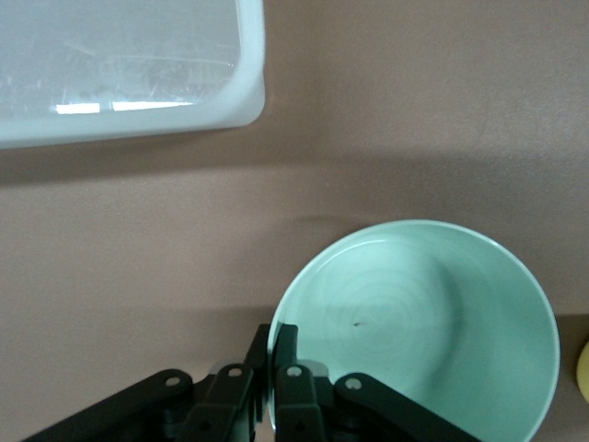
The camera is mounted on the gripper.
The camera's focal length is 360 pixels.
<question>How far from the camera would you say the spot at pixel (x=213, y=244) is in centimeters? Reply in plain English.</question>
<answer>I'd say 17 cm.</answer>
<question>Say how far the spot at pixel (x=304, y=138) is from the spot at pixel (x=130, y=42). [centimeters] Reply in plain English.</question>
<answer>Around 9 cm.</answer>
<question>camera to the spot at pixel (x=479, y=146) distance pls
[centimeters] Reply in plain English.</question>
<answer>Approximately 17 cm.</answer>
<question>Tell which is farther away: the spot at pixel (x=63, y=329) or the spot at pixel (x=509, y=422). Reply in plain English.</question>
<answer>The spot at pixel (x=63, y=329) is the farther one.</answer>
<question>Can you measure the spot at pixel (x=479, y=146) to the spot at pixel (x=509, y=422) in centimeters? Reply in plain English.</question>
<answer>approx 12 cm</answer>
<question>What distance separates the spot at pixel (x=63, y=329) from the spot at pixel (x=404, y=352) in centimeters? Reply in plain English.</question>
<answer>Approximately 18 cm.</answer>
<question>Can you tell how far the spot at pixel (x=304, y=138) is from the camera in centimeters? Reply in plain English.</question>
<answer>It's about 17 cm away.</answer>
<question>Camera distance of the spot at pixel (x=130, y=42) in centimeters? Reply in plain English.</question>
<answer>Roughly 16 cm from the viewpoint.</answer>
